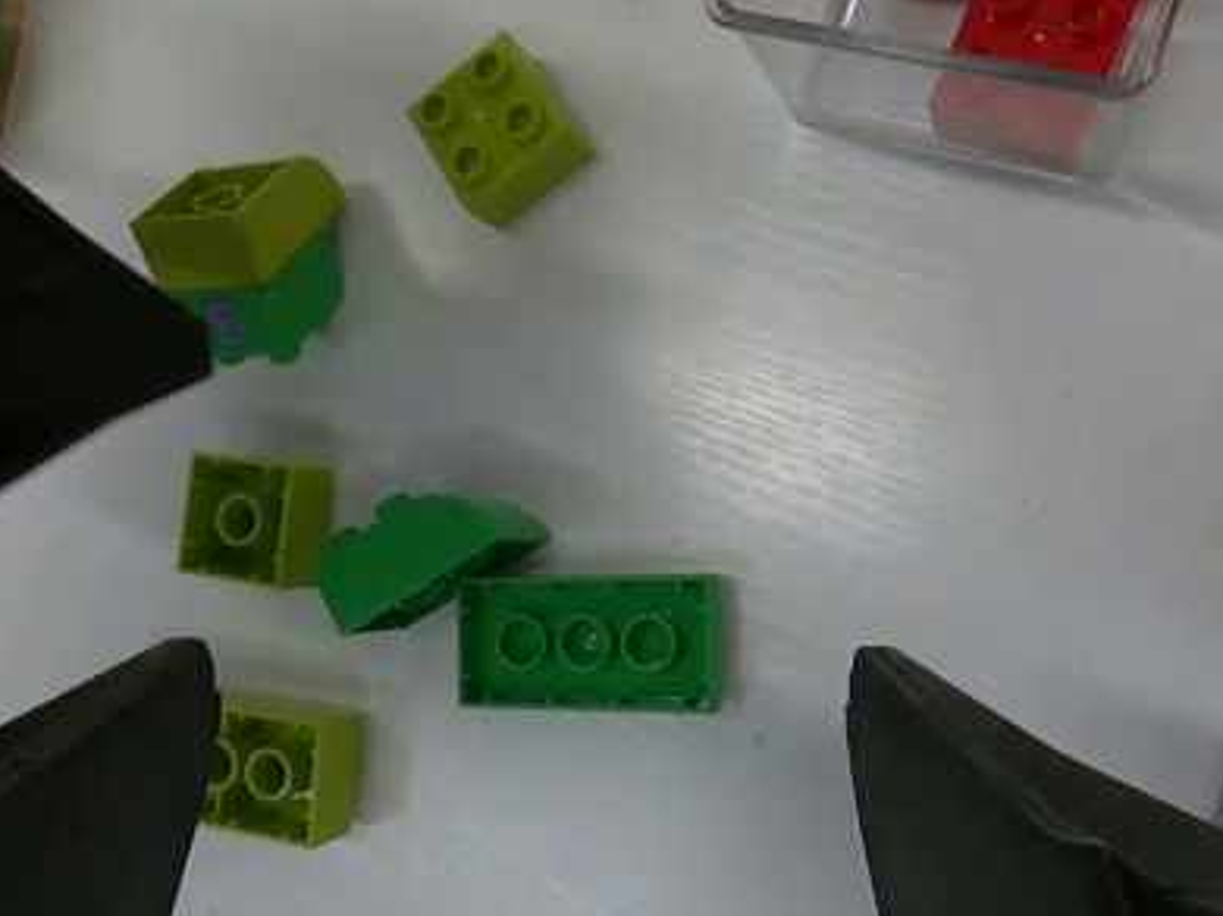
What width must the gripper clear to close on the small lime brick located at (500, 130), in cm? 3.3 cm
